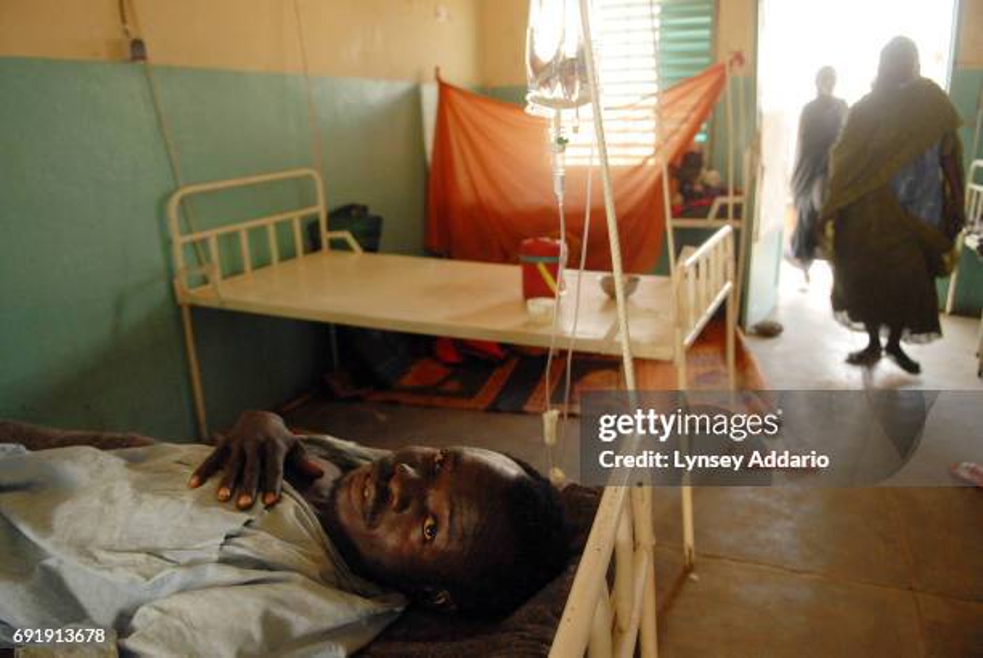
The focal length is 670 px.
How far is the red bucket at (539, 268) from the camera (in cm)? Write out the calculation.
Edge pixels: (539, 237), (539, 298)
Physical size ≈ 20.7 cm
Apparent size = 298 - 237 = 61 px
Depth = focal length × physical size / apparent size = 670 × 20.7 / 61 = 227.4 cm
